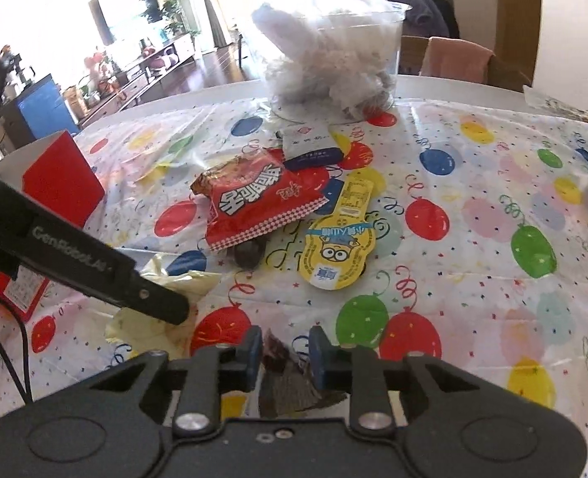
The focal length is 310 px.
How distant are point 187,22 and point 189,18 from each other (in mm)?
83

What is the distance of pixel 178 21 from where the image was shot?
3.392 m

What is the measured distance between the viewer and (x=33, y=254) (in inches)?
3.07

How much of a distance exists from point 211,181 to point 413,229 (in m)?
0.181

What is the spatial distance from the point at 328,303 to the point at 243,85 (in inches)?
18.97

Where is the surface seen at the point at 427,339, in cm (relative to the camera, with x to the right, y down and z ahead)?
(8.7, 6.3, 18.0)

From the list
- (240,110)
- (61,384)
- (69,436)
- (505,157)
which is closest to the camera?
(69,436)

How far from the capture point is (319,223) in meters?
0.249

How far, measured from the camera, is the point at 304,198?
0.257m

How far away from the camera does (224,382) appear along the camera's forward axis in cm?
8.8

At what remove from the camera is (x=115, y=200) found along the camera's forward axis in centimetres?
34.6

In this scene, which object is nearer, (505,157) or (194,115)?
(505,157)

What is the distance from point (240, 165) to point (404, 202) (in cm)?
15.6

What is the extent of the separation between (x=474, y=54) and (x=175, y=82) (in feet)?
11.950

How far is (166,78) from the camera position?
3423 millimetres

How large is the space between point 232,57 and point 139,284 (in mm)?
4189

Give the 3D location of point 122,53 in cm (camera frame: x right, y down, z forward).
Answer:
(-190.8, -216.1, 267.3)

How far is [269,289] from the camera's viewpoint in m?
0.225

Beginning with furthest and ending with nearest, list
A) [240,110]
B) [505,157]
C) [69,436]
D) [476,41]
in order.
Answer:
[476,41], [240,110], [505,157], [69,436]

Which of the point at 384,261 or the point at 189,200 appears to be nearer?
the point at 384,261

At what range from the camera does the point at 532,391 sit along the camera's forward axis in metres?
0.138

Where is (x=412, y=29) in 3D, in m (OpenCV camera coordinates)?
(0.644, -1.151, 1.319)

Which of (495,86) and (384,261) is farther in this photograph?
(495,86)
